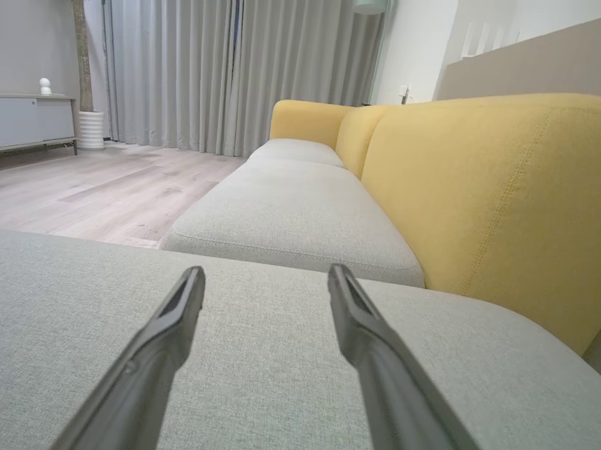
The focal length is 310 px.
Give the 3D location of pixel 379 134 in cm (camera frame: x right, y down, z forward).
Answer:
(33.8, -39.2, 142.4)

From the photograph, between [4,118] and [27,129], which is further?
[27,129]

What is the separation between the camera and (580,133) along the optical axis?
0.503m

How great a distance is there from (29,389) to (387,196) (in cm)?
103.8

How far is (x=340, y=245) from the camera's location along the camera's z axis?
2.097 feet

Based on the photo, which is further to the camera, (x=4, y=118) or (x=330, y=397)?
(x=4, y=118)

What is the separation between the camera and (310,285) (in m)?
0.413

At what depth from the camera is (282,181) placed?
1.003 m

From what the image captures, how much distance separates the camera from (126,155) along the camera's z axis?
2.896 meters

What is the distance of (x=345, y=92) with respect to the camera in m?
3.473

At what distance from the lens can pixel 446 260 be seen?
2.093 feet

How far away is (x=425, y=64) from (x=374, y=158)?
0.882m

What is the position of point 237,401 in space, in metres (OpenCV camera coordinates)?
(-0.046, 0.132, 0.217)

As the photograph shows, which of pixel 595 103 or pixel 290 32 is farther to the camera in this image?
pixel 290 32

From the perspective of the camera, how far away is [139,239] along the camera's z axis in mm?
1256

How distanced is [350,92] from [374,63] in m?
0.351

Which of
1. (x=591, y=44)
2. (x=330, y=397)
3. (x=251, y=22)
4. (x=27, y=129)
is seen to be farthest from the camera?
(x=251, y=22)

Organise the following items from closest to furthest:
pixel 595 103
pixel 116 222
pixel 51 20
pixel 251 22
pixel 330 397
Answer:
pixel 330 397 < pixel 595 103 < pixel 116 222 < pixel 51 20 < pixel 251 22

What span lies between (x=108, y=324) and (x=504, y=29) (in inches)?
79.16

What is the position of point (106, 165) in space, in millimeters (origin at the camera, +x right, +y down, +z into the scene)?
(-1561, -485, 2361)

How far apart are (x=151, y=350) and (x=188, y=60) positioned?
3.916 meters

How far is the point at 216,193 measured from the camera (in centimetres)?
83.6

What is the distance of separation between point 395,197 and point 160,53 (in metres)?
3.421
